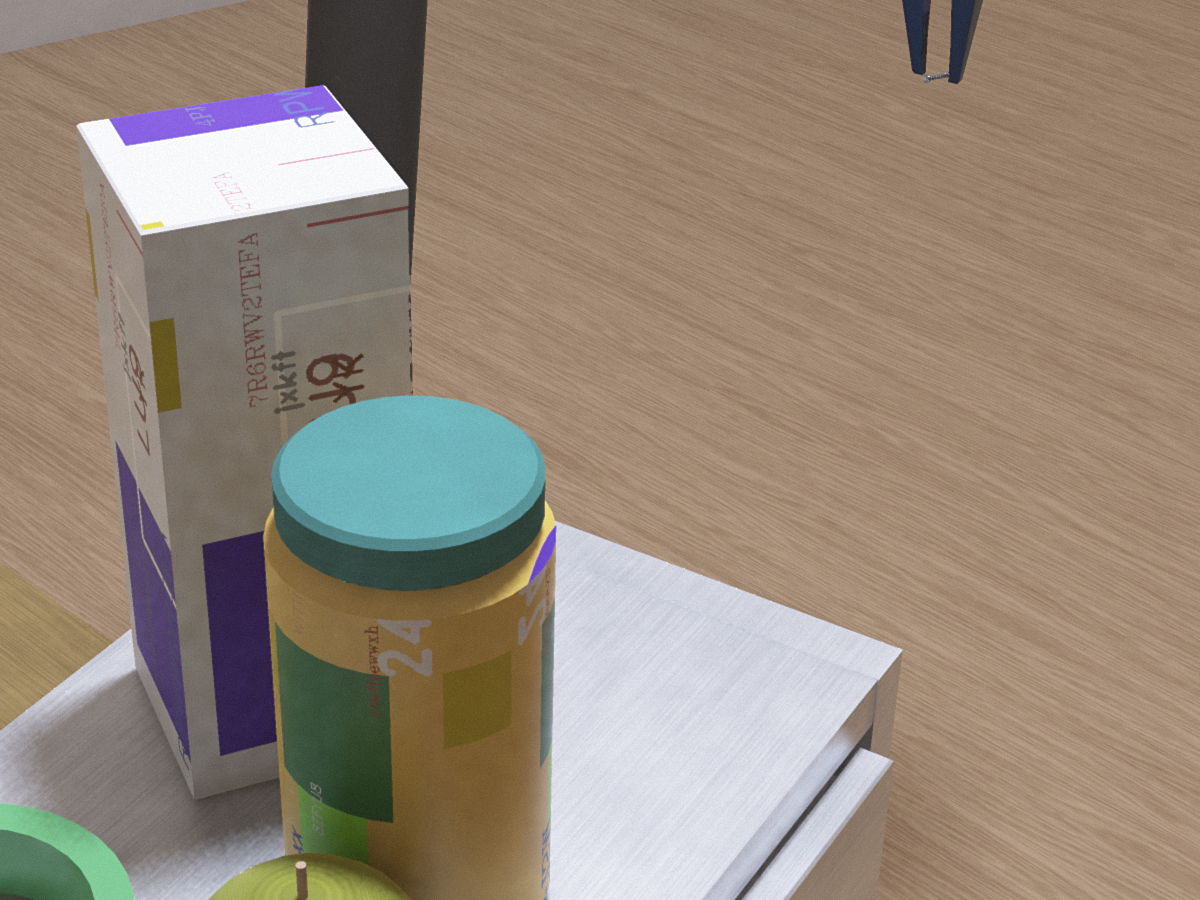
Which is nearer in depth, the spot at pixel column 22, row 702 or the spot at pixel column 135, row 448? The spot at pixel column 135, row 448.
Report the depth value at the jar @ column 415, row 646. 54.5 cm.
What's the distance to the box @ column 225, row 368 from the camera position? 59.3 cm.
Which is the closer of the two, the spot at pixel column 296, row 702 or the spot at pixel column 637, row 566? The spot at pixel column 296, row 702.
